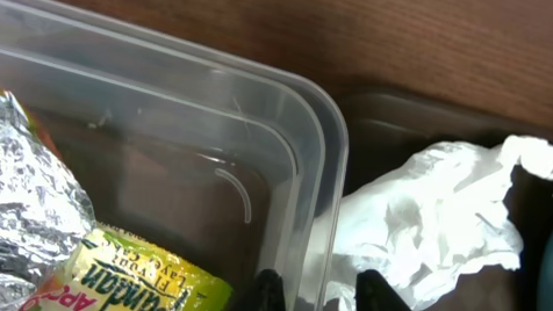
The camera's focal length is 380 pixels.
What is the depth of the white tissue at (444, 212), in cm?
18.3
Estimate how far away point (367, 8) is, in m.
0.233
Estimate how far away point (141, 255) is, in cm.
16.4
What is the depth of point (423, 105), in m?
0.214
